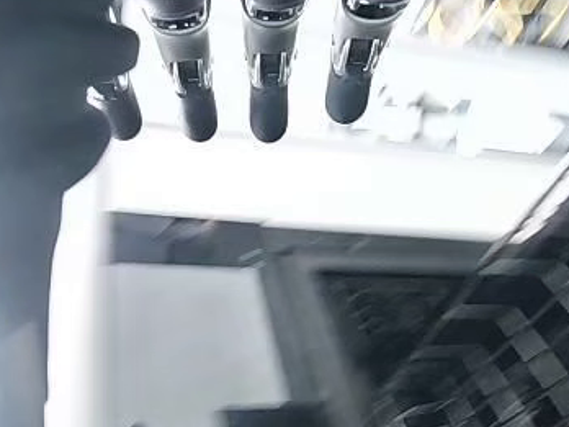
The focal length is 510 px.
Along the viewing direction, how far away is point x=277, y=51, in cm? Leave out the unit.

15.1

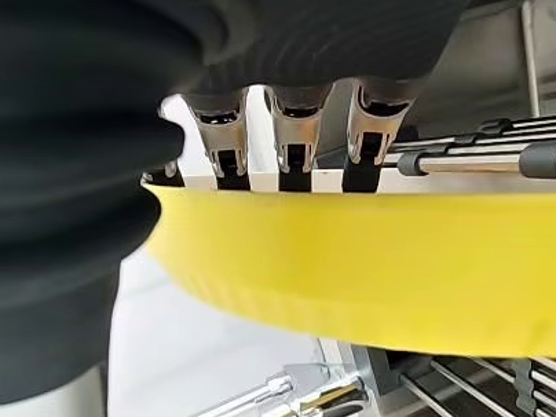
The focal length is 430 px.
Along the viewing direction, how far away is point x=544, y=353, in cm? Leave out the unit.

9.9

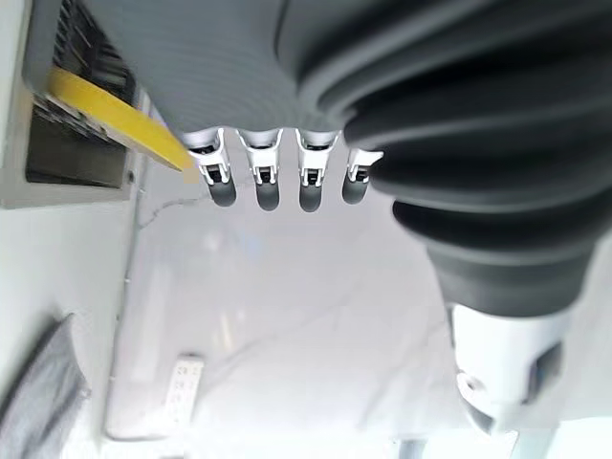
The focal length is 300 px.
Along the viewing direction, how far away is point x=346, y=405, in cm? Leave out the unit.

97.9

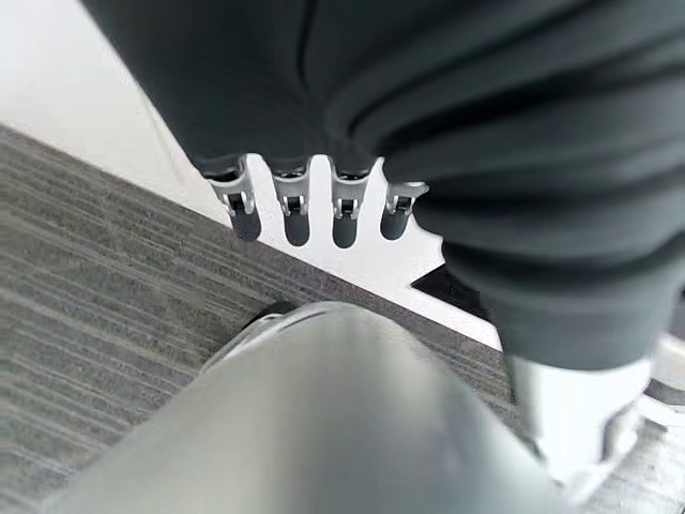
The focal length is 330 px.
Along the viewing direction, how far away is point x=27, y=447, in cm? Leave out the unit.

54.8

